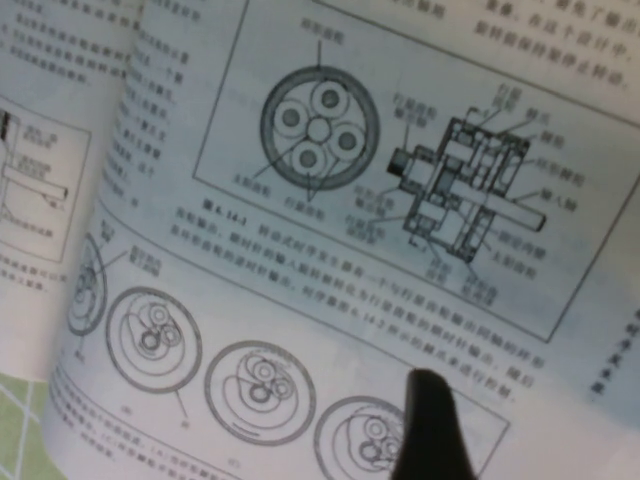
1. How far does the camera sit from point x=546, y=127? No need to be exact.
0.13 m.
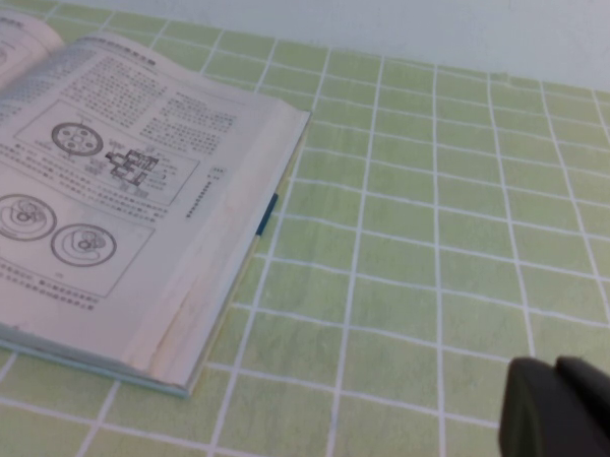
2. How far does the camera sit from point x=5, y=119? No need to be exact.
0.35 m.
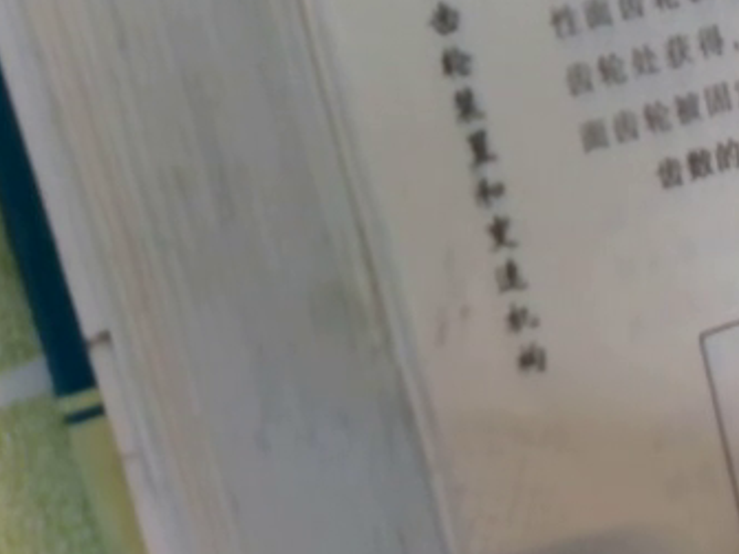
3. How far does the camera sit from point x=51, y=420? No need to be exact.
0.12 m.
